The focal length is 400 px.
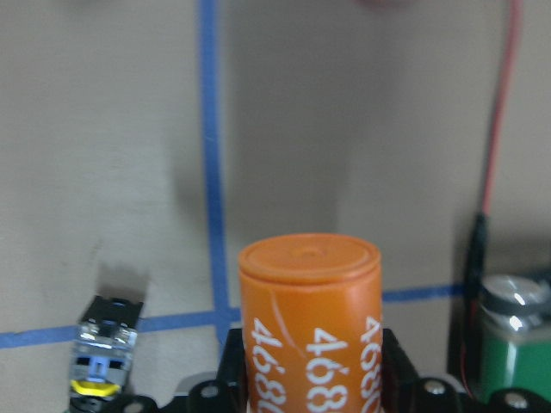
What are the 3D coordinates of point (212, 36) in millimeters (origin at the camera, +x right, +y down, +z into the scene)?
(-36, -94, 218)

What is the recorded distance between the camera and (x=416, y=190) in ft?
0.85

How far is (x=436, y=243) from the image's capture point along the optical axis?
0.27 metres

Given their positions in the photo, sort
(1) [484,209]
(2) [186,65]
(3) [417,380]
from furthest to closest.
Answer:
1. (1) [484,209]
2. (2) [186,65]
3. (3) [417,380]

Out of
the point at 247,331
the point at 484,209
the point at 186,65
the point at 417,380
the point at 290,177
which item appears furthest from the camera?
the point at 484,209

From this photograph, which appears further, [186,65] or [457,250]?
[457,250]

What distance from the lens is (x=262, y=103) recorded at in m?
0.23

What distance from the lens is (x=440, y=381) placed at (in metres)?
0.11

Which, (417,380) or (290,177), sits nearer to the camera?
(417,380)

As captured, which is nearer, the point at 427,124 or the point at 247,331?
the point at 247,331

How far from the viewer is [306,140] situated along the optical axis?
23.9cm

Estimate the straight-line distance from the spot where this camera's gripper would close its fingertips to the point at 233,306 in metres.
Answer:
0.10

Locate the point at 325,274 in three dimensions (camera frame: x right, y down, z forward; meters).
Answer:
(0.015, 0.020, 0.122)

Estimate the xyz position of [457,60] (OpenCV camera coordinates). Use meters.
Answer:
(0.110, -0.090, 0.244)

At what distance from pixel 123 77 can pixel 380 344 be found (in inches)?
7.24

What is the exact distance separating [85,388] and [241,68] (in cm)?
19.6

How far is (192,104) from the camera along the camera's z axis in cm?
22.4

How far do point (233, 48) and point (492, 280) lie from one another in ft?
0.65

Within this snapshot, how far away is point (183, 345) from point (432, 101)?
21.9cm

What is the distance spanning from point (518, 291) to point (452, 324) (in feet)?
0.26

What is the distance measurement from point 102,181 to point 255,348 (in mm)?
144

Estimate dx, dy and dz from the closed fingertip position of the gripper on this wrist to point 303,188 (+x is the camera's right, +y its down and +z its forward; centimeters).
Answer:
(0.3, -7.0, 8.5)

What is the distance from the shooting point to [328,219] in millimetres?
253

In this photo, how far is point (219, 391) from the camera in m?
0.11

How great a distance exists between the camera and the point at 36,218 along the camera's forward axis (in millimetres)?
224

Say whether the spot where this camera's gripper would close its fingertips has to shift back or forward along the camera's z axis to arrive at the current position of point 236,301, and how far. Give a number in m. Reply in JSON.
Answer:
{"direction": "forward", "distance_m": 0.094}

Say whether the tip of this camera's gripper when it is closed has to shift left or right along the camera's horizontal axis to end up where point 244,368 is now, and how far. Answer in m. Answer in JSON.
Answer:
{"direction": "left", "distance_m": 0.024}
